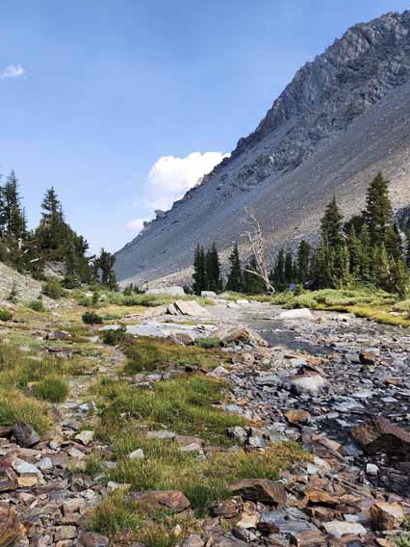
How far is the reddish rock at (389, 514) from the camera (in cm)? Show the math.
Opposite edges: (369, 516), (405, 516)
True span ≈ 22.2 cm
Apparent span = 405 - 369 = 36 px
Focal length ≈ 510 px
Distance from the camera = focal length * true span / apparent span = 510 * 22.2 / 36 = 314.5 cm
